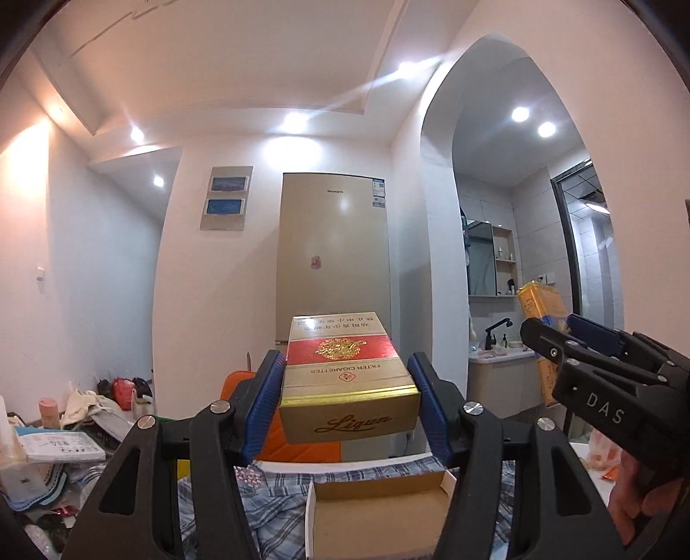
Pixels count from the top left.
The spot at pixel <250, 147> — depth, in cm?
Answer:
172.0 centimetres or so.
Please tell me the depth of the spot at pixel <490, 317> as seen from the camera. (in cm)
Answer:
About 183.8 centimetres.
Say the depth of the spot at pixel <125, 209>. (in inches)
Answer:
The depth is 87.5 inches.
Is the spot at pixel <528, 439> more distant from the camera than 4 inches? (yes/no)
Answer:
no
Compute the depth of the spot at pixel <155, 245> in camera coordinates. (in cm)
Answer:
287.6 centimetres from the camera.
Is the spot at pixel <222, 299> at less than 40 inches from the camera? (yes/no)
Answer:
no
